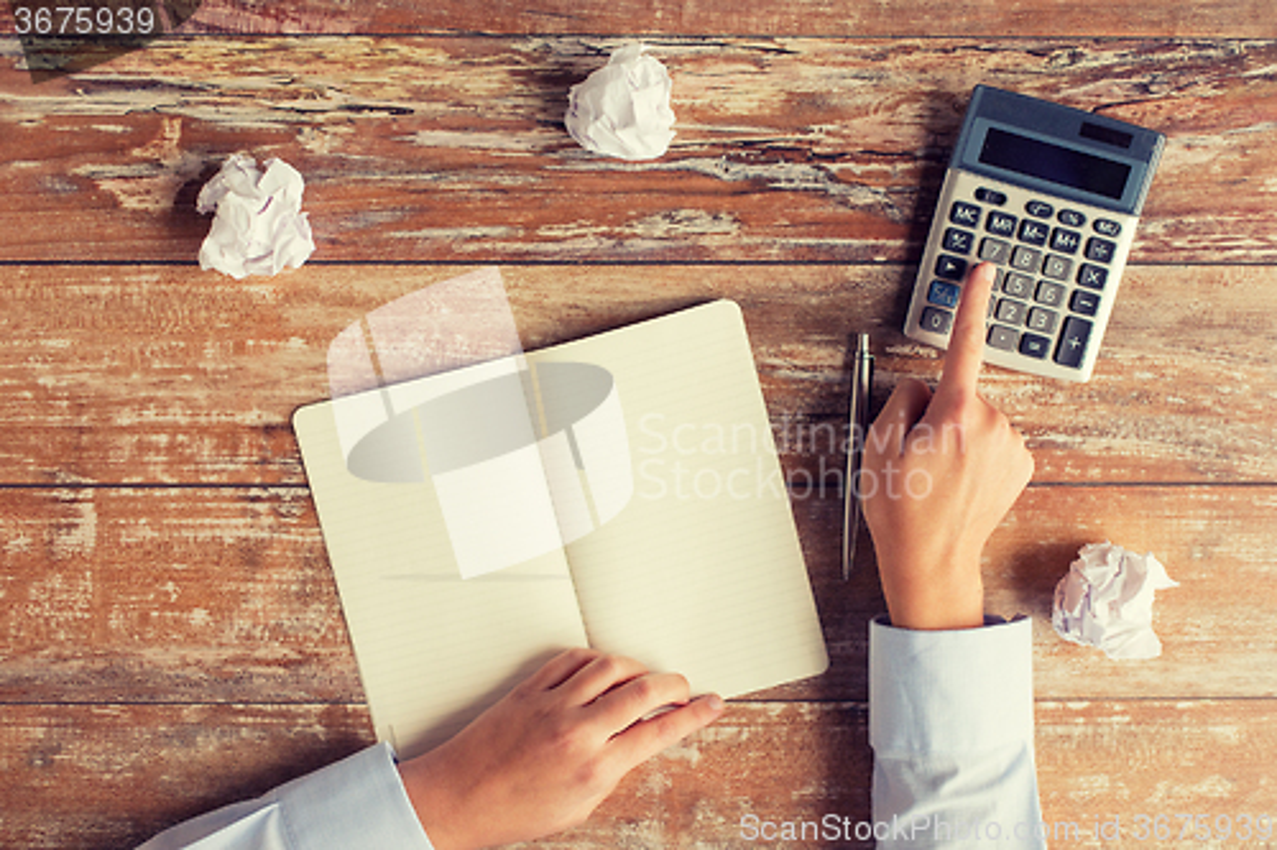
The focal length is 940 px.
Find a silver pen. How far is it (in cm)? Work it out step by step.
Position in the image: (856, 447)
Endpoints: (844, 580), (864, 335)
Size in pixels = sqrt((864 - 844)**2 + (580 - 335)**2) = 246 px
Physical size ~ 13.6 cm
Distance from the camera = focal length * physical size / size in pixels = 940 * 13.6 / 246 = 52.0 cm
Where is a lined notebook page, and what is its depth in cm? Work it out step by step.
Position in the image: (698, 516)
Endpoints: (667, 317), (724, 695)
Size in pixels = sqrt((724 - 667)**2 + (695 - 317)**2) = 382 px
Physical size ~ 21.8 cm
Distance from the camera = focal length * physical size / size in pixels = 940 * 21.8 / 382 = 53.6 cm
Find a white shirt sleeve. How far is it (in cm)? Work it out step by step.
Position in the image: (312, 812)
Endpoints: (139, 848), (407, 797)
Size in pixels = sqrt((407 - 139)**2 + (848 - 797)**2) = 273 px
Physical size ~ 14.8 cm
Distance from the camera = focal length * physical size / size in pixels = 940 * 14.8 / 273 = 51.0 cm
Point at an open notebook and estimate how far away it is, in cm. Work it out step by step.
Position in the image: (581, 557)
Endpoints: (335, 573), (780, 481)
Size in pixels = sqrt((780 - 335)**2 + (573 - 481)**2) = 454 px
Physical size ~ 25.8 cm
Distance from the camera = focal length * physical size / size in pixels = 940 * 25.8 / 454 = 53.4 cm
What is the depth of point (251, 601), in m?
0.547
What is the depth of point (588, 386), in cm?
53.1
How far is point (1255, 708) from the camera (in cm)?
54.4
